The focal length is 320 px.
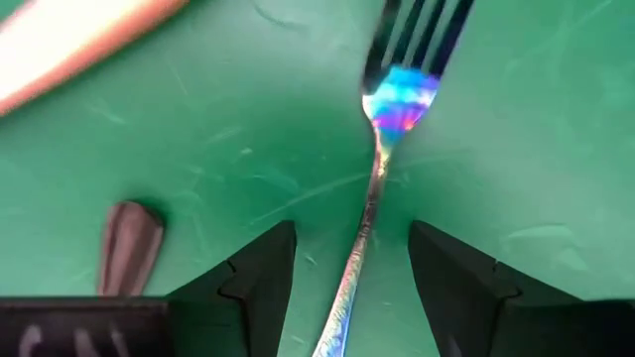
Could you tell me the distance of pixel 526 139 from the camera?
0.106 metres

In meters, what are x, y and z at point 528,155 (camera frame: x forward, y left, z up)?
(0.107, -0.071, 0.008)

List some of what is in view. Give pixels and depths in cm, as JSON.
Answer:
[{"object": "grey handle", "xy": [126, 246], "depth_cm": 11.1}, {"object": "tan handle", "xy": [80, 45], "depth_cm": 9.4}, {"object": "thin fork", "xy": [372, 198], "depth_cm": 11.0}]

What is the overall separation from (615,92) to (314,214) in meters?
0.106

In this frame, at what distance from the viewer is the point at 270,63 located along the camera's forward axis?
3.98 inches

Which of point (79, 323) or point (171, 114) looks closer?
point (79, 323)

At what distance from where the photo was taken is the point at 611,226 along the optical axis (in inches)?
4.44

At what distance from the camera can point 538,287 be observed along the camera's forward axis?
0.062 meters

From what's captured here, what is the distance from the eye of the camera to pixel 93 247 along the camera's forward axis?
114 mm

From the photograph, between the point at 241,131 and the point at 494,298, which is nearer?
the point at 494,298

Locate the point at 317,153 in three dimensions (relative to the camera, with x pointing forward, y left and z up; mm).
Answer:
(107, 0, 9)

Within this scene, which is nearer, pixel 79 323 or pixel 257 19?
pixel 79 323

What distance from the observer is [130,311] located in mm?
35

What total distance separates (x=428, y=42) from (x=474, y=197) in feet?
0.178

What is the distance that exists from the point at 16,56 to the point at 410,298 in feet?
0.493

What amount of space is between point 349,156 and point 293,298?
56 millimetres

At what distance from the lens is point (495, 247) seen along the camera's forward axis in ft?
0.375

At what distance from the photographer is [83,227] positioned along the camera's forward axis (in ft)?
0.368
